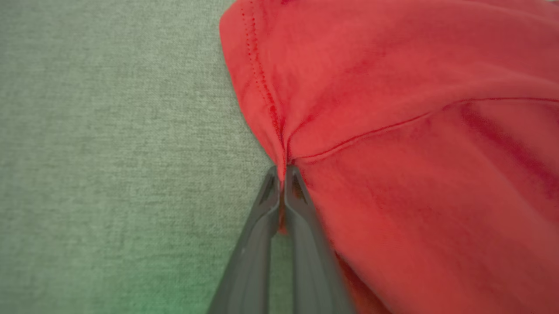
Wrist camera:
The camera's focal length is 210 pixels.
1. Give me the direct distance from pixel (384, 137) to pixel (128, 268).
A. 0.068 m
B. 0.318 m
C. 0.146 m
C.
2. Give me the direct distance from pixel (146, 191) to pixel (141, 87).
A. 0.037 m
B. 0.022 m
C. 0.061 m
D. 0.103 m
C.
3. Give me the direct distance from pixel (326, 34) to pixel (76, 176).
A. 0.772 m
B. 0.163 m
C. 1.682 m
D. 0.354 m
B.
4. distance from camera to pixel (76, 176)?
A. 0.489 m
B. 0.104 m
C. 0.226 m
B.
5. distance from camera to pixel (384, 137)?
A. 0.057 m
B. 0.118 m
B.
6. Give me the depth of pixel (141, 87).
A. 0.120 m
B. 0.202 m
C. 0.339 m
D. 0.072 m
A.
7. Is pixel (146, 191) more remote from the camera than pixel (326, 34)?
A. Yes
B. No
B.
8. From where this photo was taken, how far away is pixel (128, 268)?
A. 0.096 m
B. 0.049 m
A.
